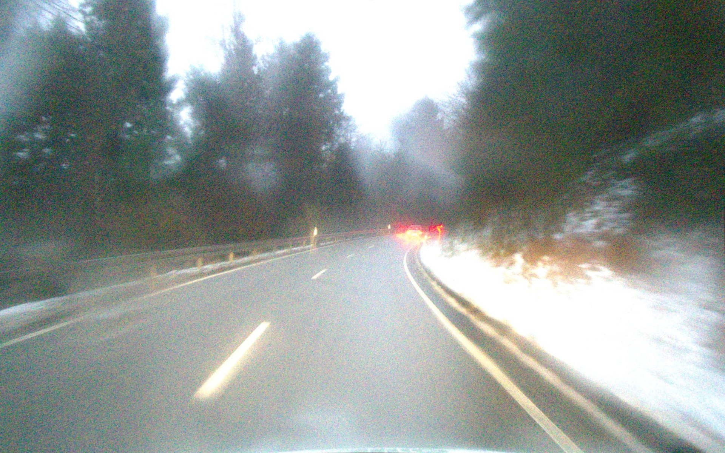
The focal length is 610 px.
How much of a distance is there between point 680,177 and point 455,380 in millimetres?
10138

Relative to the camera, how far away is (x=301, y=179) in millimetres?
55222

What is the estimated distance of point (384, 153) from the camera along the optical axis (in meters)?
74.9

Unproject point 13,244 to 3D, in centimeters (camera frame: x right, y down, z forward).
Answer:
(-1119, 65, 1921)

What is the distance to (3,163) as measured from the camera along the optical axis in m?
19.4

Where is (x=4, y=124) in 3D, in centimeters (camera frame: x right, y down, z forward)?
(-1167, -301, 1957)

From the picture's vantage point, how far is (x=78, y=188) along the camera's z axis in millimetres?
20975

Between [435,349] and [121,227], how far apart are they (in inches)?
925

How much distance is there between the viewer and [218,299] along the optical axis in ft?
38.9

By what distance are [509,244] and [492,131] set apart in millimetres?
15433

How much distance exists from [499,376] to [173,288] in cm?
928

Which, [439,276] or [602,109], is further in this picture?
[439,276]

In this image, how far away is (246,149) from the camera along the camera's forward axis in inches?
1746

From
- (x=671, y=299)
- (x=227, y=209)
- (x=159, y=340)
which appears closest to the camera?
(x=159, y=340)

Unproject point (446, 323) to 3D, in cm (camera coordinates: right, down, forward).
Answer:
(127, 155, 985)

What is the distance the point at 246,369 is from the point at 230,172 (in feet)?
131

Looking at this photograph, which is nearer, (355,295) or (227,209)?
(355,295)

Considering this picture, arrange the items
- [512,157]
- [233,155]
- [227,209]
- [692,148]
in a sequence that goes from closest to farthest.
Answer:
[692,148] < [512,157] < [227,209] < [233,155]

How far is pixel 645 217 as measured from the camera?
13.0 meters

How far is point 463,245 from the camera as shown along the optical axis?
2774cm

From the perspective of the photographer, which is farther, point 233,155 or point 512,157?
point 233,155

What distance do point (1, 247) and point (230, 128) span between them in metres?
24.1

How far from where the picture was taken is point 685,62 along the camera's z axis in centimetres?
1285
